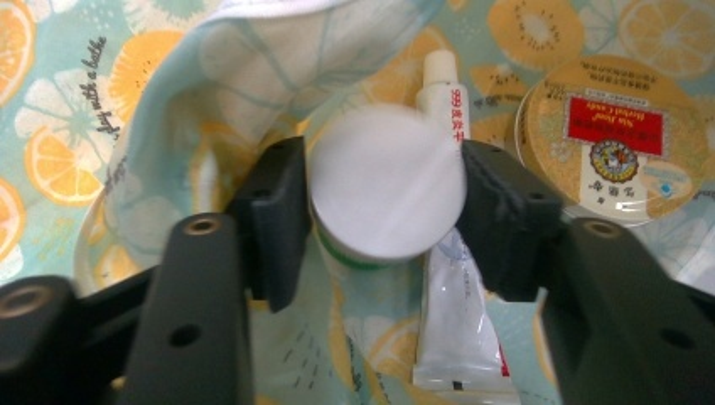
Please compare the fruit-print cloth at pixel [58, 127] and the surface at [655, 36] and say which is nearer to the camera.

The fruit-print cloth at pixel [58, 127].

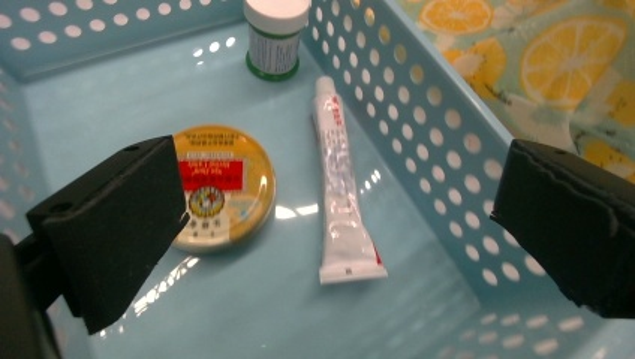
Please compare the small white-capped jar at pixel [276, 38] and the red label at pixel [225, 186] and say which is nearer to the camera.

The red label.

